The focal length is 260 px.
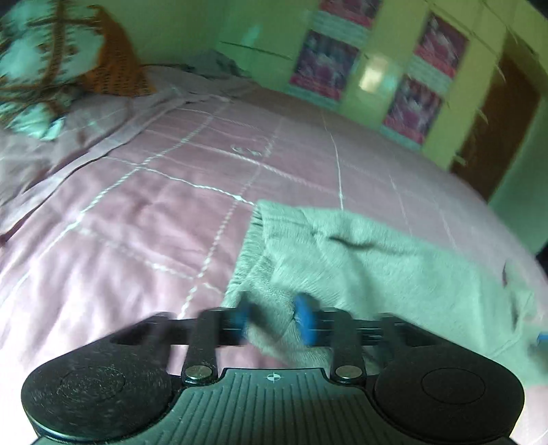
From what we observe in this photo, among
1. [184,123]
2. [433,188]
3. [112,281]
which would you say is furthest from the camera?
[433,188]

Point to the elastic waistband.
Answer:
(252, 236)

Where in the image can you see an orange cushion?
[116,65]

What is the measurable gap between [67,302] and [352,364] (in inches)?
7.77

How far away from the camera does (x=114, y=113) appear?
1.237ft

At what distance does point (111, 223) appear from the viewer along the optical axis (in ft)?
0.73

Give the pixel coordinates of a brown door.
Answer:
[497,127]

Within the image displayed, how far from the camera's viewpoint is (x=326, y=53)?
1417 mm

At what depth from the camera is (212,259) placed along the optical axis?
0.23 metres

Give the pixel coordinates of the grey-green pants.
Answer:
(377, 260)

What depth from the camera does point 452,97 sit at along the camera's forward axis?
4.724ft

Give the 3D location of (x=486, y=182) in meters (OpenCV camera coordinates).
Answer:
(2.482, -0.648, 2.210)

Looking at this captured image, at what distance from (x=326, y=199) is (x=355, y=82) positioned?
1607 millimetres

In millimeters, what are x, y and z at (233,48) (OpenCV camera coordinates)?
(-280, -1320, 1432)

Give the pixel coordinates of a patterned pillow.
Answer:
(45, 68)

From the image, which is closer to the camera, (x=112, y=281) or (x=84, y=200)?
(x=112, y=281)

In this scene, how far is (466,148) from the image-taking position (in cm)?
202.6

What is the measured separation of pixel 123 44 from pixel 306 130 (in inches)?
20.29

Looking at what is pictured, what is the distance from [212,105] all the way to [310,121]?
0.34m

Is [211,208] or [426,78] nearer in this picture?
[211,208]

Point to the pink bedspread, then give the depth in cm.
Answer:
[154, 205], 26.3 cm

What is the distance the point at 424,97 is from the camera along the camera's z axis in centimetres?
149.9

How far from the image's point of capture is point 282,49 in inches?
56.21
